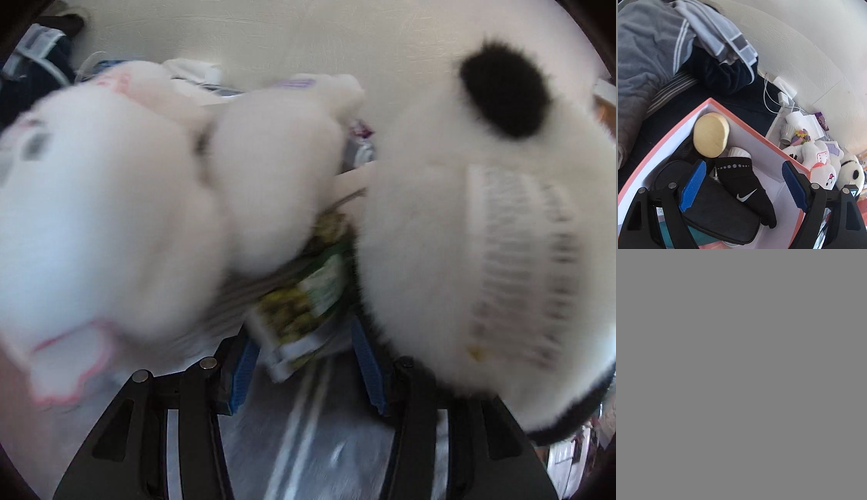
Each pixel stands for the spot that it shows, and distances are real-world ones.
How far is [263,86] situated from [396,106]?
0.292 meters

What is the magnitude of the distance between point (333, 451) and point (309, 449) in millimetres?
21

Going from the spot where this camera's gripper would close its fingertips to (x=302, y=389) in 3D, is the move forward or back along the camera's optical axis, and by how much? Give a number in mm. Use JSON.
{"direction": "forward", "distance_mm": 34}

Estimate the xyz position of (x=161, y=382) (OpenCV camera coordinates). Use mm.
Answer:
(-55, 48, 68)

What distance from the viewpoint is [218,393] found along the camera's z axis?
0.068 metres

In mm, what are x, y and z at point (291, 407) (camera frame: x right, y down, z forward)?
(-10, 114, 152)

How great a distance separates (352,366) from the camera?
0.621ft

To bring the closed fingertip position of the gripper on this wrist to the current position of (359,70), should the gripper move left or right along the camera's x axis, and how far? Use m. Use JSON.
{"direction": "right", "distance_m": 0.109}

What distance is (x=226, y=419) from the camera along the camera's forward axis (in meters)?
0.130

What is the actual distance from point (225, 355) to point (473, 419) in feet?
0.303

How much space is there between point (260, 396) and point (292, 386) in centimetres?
2.7

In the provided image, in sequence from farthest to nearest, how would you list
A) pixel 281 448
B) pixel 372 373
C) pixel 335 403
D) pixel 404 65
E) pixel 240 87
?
pixel 240 87
pixel 404 65
pixel 335 403
pixel 281 448
pixel 372 373

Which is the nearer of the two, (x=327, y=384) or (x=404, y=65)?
(x=327, y=384)

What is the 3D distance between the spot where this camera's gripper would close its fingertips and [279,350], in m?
0.034

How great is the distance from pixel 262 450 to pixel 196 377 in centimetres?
11.0

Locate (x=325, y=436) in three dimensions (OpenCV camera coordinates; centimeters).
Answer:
(1.6, 14.0, 14.4)

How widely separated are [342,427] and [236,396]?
0.129m

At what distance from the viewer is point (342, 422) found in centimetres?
15.6

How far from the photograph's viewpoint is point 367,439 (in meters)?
0.151

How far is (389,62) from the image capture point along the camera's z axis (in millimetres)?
337

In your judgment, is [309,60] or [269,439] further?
[309,60]

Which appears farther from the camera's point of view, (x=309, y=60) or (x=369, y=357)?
(x=309, y=60)

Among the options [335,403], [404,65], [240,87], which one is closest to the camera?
[335,403]

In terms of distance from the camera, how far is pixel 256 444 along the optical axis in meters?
0.126

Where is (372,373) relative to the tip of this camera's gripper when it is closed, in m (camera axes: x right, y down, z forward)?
(0.025, 0.010, -0.045)

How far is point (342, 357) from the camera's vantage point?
0.627 feet

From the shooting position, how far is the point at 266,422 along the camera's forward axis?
0.455 feet
